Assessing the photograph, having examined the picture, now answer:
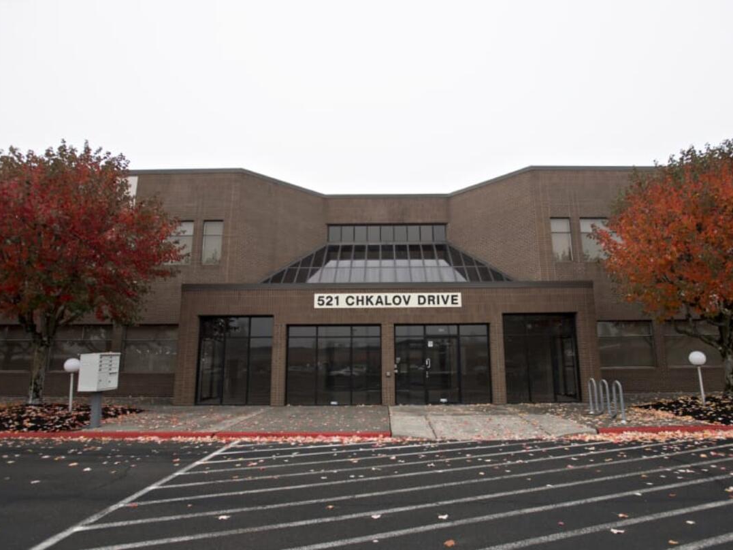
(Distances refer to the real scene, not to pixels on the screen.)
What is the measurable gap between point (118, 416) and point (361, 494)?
414 inches

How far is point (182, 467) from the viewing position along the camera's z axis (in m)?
7.87

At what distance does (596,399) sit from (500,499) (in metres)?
8.77

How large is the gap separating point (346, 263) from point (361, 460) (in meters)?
12.8

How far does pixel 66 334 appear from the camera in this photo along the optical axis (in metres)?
20.0

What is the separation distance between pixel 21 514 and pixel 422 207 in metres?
20.4

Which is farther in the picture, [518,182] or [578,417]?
[518,182]

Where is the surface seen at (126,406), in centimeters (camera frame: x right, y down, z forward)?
(-821, 452, 1542)

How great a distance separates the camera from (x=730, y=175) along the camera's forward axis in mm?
13270

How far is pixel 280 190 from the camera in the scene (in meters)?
21.9

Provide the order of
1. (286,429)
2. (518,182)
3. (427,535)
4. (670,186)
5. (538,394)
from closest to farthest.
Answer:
(427,535) → (286,429) → (670,186) → (538,394) → (518,182)

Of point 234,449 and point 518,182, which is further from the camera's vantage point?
point 518,182

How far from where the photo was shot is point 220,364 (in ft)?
55.2

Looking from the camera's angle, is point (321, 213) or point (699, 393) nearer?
point (699, 393)

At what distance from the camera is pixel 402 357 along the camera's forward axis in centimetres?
1642

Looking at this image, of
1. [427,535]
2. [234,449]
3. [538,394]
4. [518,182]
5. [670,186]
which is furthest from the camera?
[518,182]

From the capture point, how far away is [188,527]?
510 centimetres

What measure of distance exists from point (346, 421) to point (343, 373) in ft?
13.2

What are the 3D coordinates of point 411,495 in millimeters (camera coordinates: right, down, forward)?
(631, 3077, 6147)

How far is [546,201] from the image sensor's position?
768 inches

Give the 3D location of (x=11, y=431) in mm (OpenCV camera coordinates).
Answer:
(-8744, 3874, 11178)

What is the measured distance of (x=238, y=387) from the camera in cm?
1657

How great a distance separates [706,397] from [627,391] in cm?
391
